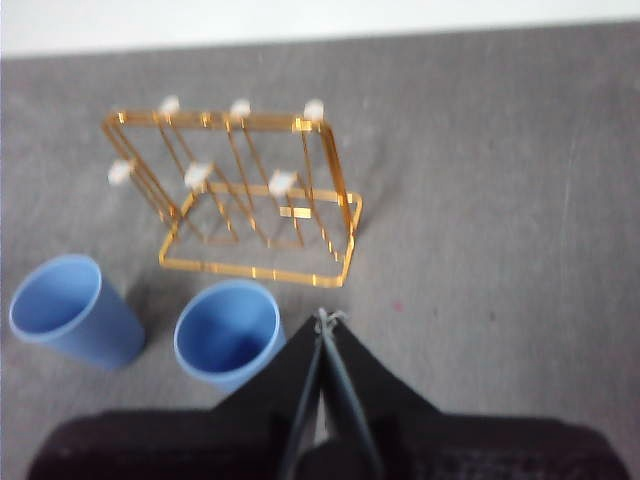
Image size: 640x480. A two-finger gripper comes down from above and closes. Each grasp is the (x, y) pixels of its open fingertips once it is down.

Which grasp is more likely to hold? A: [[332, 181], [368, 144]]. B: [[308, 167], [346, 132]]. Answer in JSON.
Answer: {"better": "B", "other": "misses"}

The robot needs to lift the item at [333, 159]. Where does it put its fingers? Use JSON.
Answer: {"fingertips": [[301, 172], [334, 120]]}

